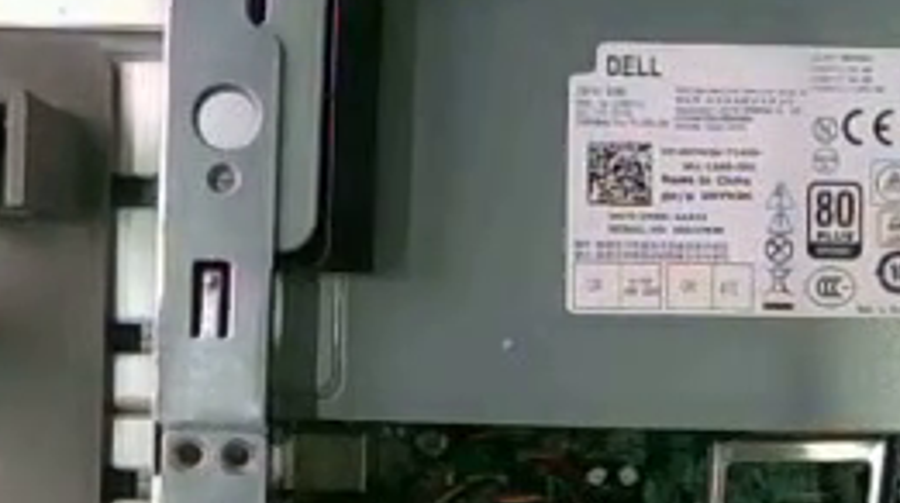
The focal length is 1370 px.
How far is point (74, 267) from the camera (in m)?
0.366
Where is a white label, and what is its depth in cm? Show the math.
Location: (750, 180)
Edges: (810, 314), (815, 49)
Apparent span = sqrt((815 - 810)**2 + (314 - 49)**2) = 265 px
Physical span ~ 4.2 cm
Depth = focal length * physical span / apparent span = 1370 * 4.2 / 265 = 21.7 cm
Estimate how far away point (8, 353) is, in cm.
36.5
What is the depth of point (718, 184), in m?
0.215
